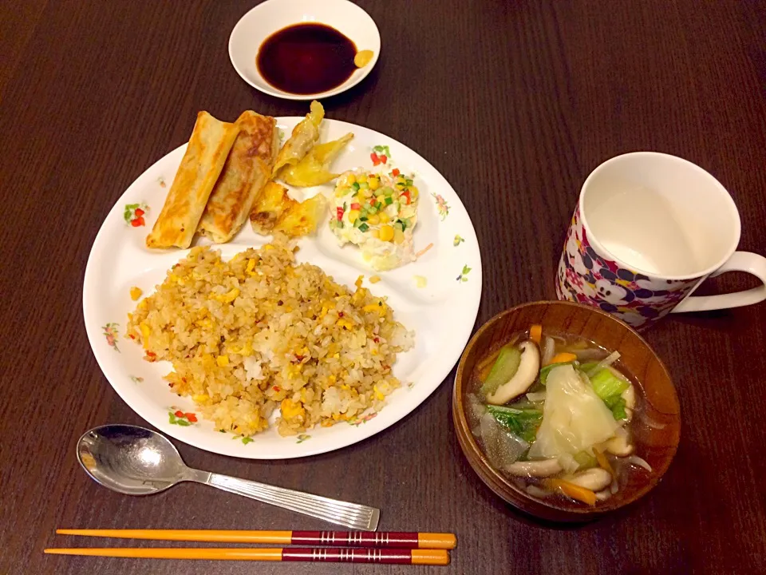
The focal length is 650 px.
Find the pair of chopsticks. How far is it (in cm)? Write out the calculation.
Pixel: (341, 549)
Edge pixels: (48, 549), (453, 545)
Size in pixels = sqrt((453 - 48)^2 + (549 - 545)^2) = 405 px
True size ≈ 22.3 cm
Depth = focal length * true size / size in pixels = 650 * 22.3 / 405 = 35.8 cm
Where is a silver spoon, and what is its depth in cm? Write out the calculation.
Pixel: (166, 470)
Edge pixels: (77, 446), (377, 521)
Size in pixels = sqrt((377 - 77)^2 + (521 - 446)^2) = 309 px
True size ≈ 18.0 cm
Depth = focal length * true size / size in pixels = 650 * 18.0 / 309 = 37.9 cm
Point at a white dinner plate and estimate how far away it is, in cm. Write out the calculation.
Pixel: (345, 264)
Edge pixels: (86, 325), (479, 274)
Size in pixels = sqrt((479 - 86)^2 + (325 - 274)^2) = 396 px
True size ≈ 26.7 cm
Depth = focal length * true size / size in pixels = 650 * 26.7 / 396 = 43.8 cm
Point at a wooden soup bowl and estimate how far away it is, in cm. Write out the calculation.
Pixel: (642, 426)
Edge pixels: (471, 338), (671, 459)
Size in pixels = sqrt((671 - 471)^2 + (459 - 338)^2) = 234 px
True size ≈ 12.3 cm
Depth = focal length * true size / size in pixels = 650 * 12.3 / 234 = 34.2 cm
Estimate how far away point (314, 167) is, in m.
0.486
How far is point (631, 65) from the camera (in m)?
0.556
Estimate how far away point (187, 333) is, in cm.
41.3
